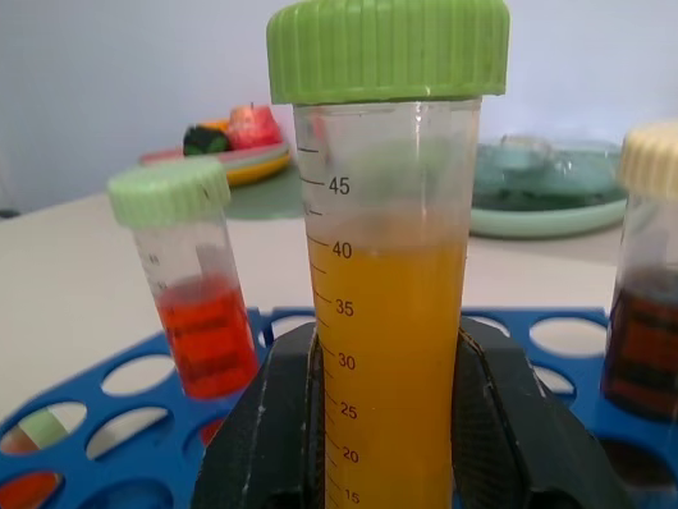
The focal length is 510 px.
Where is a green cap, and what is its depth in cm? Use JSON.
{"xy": [334, 50], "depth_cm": 6.2}
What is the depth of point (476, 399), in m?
0.075
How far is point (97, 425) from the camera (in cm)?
16.3
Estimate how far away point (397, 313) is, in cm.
7.4
